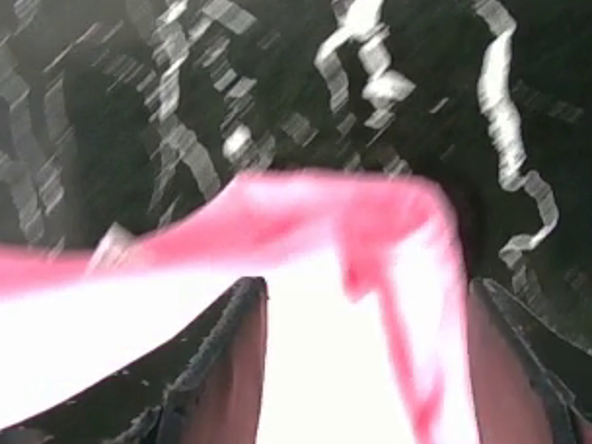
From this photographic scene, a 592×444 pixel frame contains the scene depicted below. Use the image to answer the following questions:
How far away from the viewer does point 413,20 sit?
0.247m

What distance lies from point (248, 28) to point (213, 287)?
3.55 inches

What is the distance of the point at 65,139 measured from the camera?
0.297m

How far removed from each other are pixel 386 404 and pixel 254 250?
66 millimetres

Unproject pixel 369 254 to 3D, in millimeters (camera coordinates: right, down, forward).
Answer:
(23, 10, 239)

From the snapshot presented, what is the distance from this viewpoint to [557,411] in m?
0.082

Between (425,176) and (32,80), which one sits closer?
(425,176)

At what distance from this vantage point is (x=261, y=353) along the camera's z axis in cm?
14.3

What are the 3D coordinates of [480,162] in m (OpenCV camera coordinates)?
(0.060, -0.019, 0.245)

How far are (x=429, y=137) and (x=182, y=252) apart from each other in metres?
0.094

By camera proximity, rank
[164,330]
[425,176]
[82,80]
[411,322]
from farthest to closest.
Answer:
[82,80] > [164,330] > [425,176] > [411,322]

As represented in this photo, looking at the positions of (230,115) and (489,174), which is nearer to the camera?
(489,174)

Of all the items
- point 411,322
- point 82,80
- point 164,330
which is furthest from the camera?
point 82,80

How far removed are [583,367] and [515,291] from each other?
15.3 centimetres

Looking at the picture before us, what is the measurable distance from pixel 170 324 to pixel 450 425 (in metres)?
0.101

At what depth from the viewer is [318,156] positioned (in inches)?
10.37

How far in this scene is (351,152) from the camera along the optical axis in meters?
0.259

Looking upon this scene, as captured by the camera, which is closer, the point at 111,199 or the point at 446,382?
the point at 446,382

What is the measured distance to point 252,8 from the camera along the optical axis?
0.266 m

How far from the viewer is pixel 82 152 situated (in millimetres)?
295

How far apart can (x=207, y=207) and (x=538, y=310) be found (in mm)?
121

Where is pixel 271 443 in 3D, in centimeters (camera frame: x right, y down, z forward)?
(-0.8, 7.7, 26.9)

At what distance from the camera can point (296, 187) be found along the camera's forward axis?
0.262 m
